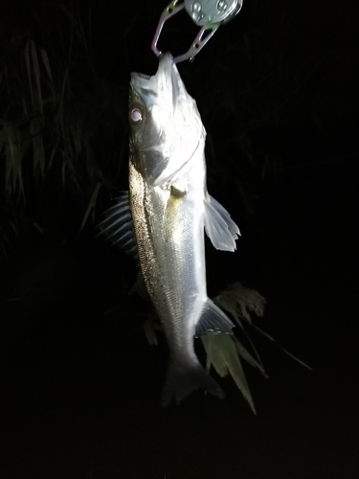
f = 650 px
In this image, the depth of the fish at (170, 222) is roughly 75.5 cm.
